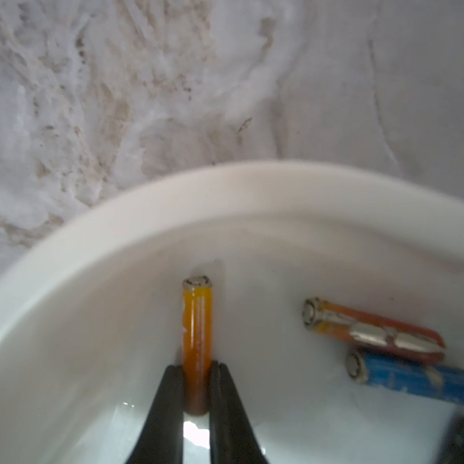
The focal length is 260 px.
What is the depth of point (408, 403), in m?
0.094
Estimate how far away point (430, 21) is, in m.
0.089
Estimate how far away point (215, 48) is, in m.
0.092
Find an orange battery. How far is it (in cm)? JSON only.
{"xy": [196, 285], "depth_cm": 9.1}
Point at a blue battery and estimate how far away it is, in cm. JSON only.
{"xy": [454, 385], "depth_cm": 8.5}
